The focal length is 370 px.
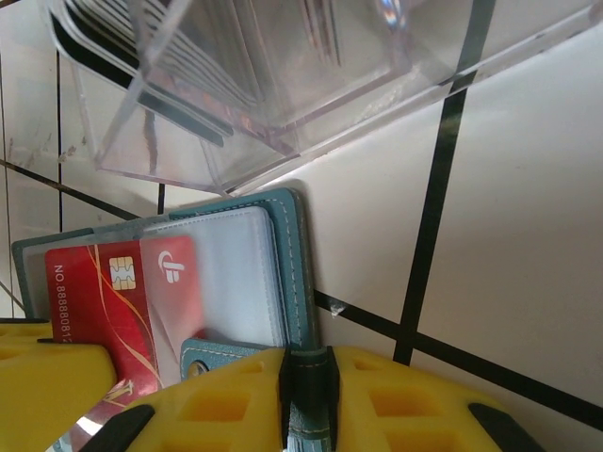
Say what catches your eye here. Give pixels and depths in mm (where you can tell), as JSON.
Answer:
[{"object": "worktop", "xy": [528, 234], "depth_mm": 65}, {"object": "tray", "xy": [160, 141]}]

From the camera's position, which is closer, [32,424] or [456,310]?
[456,310]

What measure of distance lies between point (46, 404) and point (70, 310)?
0.031 m

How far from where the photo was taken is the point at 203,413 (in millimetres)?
71

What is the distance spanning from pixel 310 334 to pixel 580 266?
58 mm

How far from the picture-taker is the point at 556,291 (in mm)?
63

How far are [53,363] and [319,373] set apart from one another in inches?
3.32

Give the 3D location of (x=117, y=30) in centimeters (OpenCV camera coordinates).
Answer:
(-2.5, -2.7, 5.1)

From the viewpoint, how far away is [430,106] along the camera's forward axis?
0.074m

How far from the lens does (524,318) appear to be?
67 mm

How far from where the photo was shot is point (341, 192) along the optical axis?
3.49 inches

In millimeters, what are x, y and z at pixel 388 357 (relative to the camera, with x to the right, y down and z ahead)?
(20, 29, 85)

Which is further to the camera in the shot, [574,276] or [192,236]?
[192,236]

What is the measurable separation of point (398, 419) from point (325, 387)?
34 mm

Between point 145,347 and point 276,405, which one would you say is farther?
point 145,347

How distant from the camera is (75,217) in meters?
0.190

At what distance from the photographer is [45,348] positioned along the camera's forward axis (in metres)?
0.120

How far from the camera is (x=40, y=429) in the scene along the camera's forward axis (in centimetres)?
10.7
